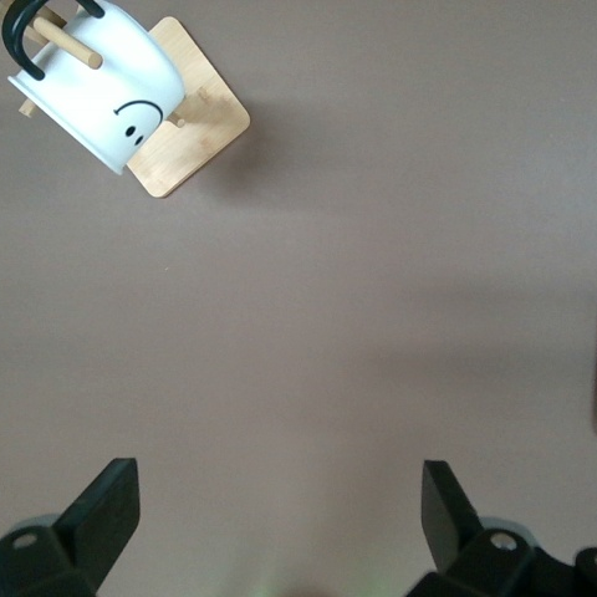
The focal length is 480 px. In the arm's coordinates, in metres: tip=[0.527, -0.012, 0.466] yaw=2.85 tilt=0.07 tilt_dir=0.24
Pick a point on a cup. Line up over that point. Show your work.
Cup: pixel (112, 106)
Going straight down, the gripper lands at: (325, 307)
Gap right in the image ≈ -0.130 m
Gap up in the image ≈ 0.177 m
Image right, in the arm's axes = (cos(yaw), sin(yaw)) = (cos(2.85), sin(2.85)) = (-0.958, 0.287)
Image up, in the arm's axes = (-sin(yaw), cos(yaw)) = (-0.287, -0.958)
Move = gap right × image right + gap up × image up = -0.130 × (-0.958, 0.287) + 0.177 × (-0.287, -0.958) = (0.074, -0.207) m
New position = tip + move = (0.527, -0.012) + (0.074, -0.207) = (0.601, -0.219) m
Distance to move = √(0.074² + (-0.207)²) = 0.220 m
Already lined up (within 0.02 m)? 0.220 ≥ 0.02, so no
